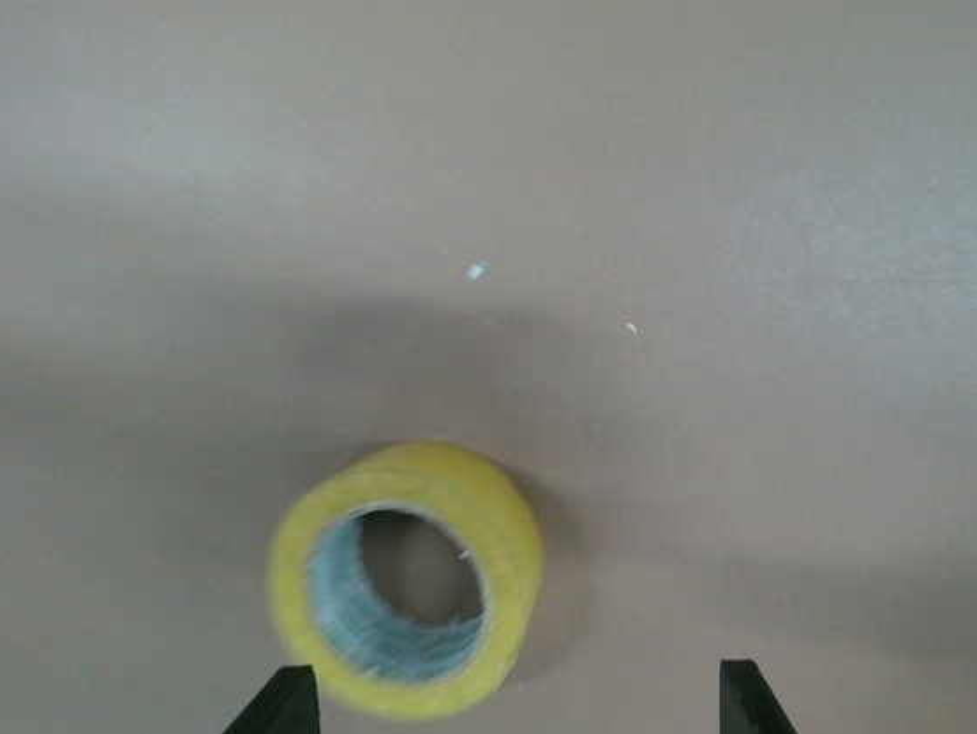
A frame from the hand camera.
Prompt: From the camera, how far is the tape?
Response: Its depth is about 28.8 cm.

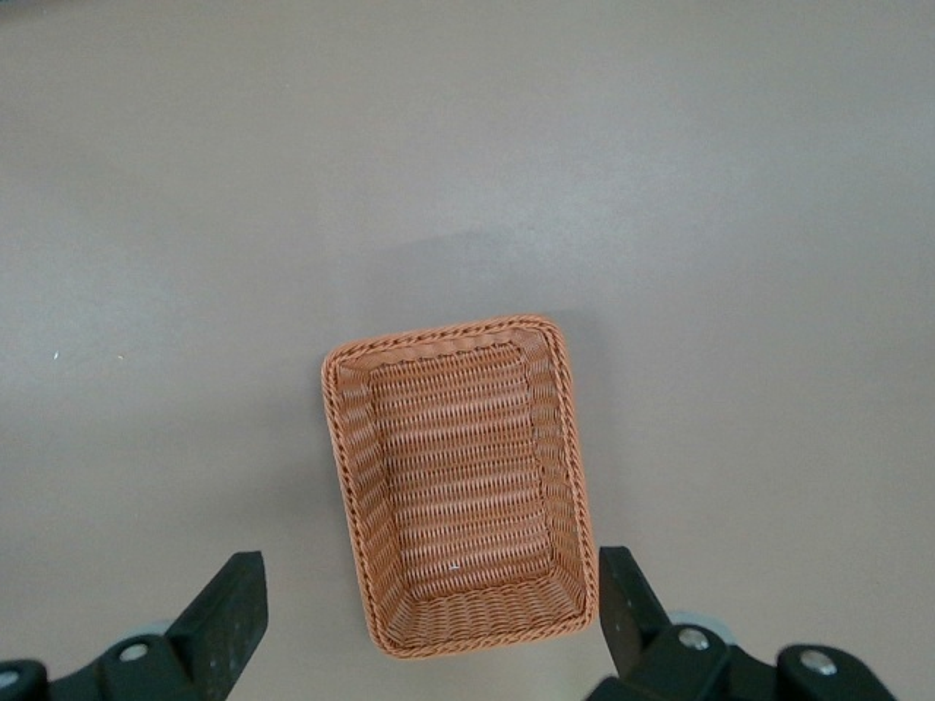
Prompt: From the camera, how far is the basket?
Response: Its depth is about 61.9 cm.

